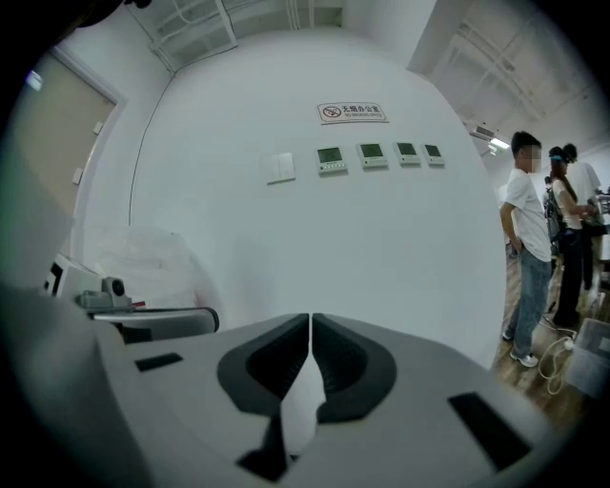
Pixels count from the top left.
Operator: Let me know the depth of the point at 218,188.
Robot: 39.8 cm
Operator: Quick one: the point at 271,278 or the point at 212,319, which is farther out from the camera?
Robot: the point at 271,278
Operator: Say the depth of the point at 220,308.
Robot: 37.4 cm
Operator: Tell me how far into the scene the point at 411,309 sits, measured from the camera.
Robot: 33.9 cm
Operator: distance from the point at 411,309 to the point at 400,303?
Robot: 4.4 cm
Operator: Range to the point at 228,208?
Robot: 39.2 cm
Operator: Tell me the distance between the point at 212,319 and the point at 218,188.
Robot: 43.4 cm
